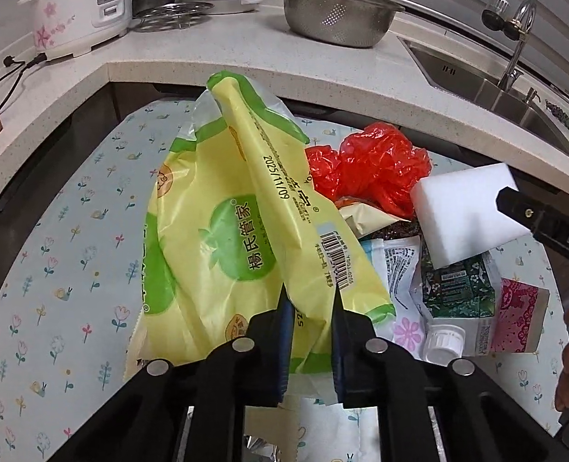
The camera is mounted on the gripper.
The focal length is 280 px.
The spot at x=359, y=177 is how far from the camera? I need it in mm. 218 millimeters
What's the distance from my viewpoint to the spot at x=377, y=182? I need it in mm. 220 millimeters
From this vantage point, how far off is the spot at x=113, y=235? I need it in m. 0.247 meters
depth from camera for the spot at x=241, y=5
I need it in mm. 553 millimeters
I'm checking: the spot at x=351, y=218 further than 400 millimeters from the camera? No
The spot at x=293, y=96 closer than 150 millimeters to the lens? No
